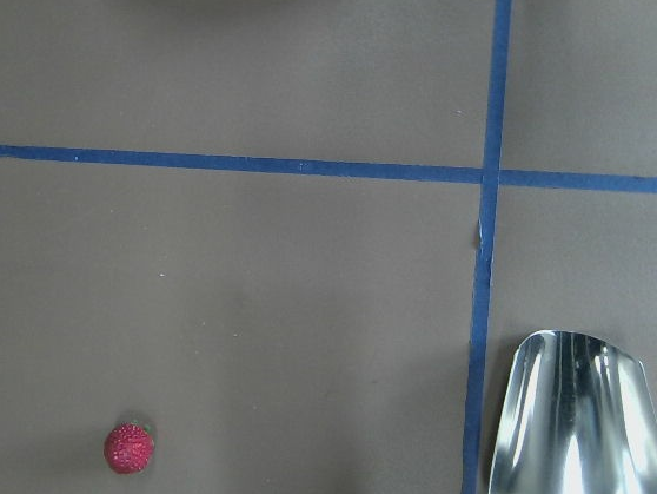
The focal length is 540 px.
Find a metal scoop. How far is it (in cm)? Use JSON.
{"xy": [569, 429], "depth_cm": 32.0}
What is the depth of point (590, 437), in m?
0.32
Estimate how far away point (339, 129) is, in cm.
36.6
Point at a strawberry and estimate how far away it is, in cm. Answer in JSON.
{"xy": [128, 447], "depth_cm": 35.2}
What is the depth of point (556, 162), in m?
0.34
